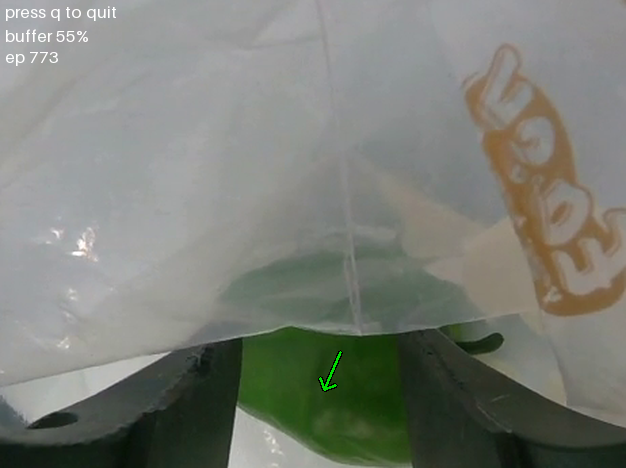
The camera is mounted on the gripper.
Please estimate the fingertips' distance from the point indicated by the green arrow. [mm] Distance is 26 millimetres.
